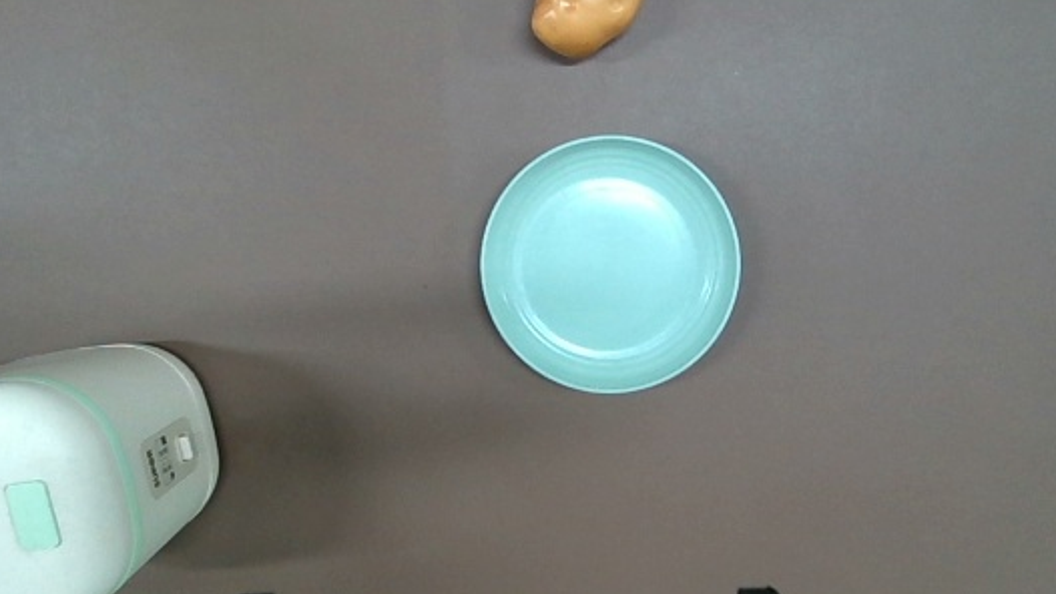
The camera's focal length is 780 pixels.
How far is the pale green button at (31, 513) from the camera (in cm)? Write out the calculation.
True size ~ 4.3 cm
Endpoints: (24, 483), (41, 549)
Size in pixels = sqrt((41 - 24)**2 + (549 - 483)**2) = 68 px
Depth = focal length * true size / size in pixels = 780 * 4.3 / 68 = 49.3 cm
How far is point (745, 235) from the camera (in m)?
0.61
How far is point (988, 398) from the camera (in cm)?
62.8
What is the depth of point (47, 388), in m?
0.48
